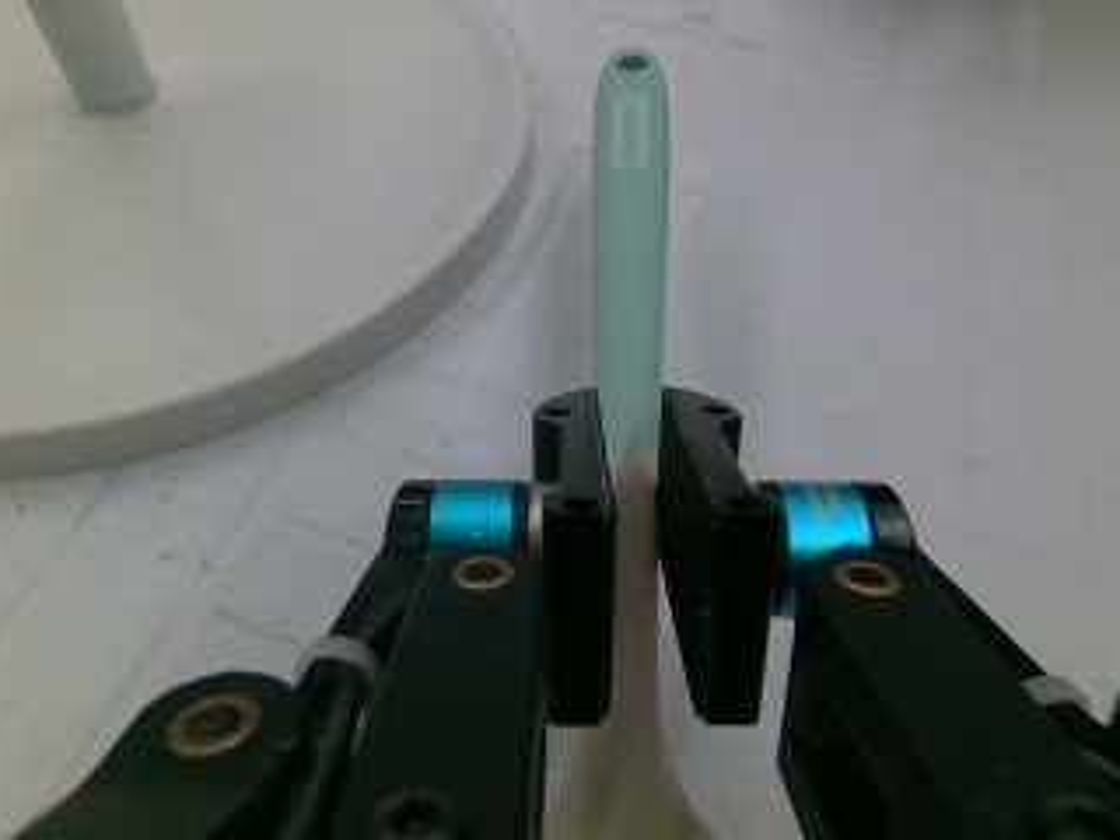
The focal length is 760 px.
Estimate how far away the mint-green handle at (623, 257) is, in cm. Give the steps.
Actual span ≈ 1.0 cm
Endpoints: (596, 257), (663, 257)
Span in the image = 663 − 596 = 67 px
Depth = focal length × actual span / span in the image = 760 × 1.0 / 67 = 11.3 cm
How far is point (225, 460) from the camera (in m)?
0.142
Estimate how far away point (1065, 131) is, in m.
0.223
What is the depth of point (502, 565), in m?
0.070
